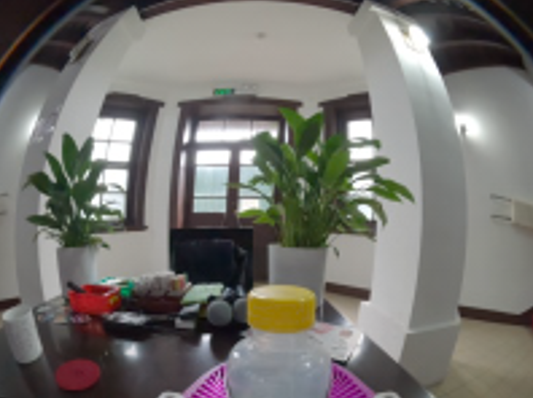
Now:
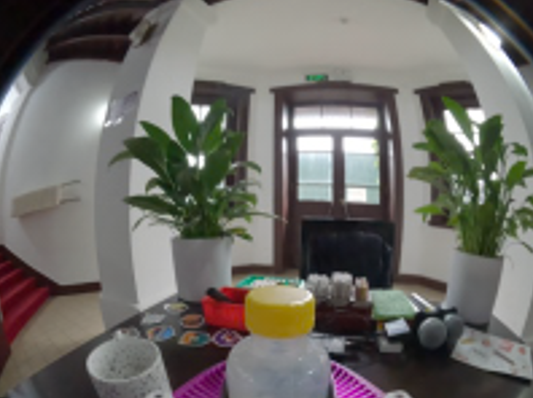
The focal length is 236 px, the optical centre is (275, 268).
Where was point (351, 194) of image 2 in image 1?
[244, 205]
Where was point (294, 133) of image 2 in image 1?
[195, 146]
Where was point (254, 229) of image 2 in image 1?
[151, 242]
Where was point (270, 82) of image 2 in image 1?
[180, 95]
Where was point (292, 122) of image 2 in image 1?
[194, 136]
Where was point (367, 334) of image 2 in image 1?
[169, 314]
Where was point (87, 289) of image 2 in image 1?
[10, 304]
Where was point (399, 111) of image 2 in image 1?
hidden
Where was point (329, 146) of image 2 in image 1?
[227, 159]
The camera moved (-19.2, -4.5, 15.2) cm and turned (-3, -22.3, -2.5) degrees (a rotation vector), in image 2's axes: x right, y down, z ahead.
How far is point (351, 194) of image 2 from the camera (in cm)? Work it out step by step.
In image 1: (244, 205)
Lens distortion: too large to triangulate
Depth ~ 334.8 cm
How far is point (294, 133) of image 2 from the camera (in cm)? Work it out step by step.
In image 1: (195, 146)
Lens distortion: too large to triangulate
Depth ~ 331.0 cm
